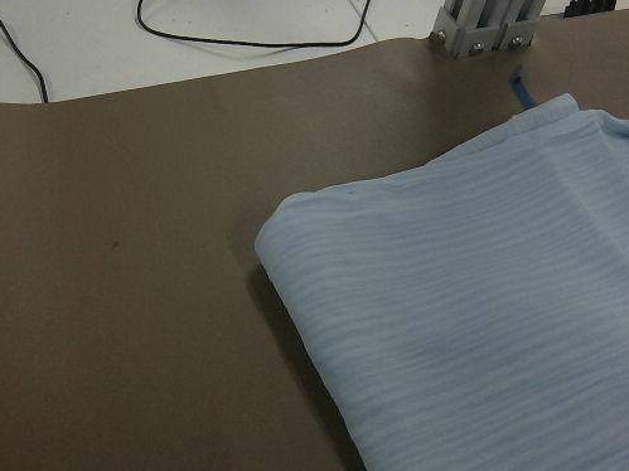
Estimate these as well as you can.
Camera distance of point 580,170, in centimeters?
36 cm.

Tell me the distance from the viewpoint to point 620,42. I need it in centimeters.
45 cm.

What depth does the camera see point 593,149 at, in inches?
15 in.

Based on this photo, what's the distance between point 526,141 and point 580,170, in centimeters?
4 cm.

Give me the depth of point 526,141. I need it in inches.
14 in.

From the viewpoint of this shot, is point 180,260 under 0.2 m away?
Nope.

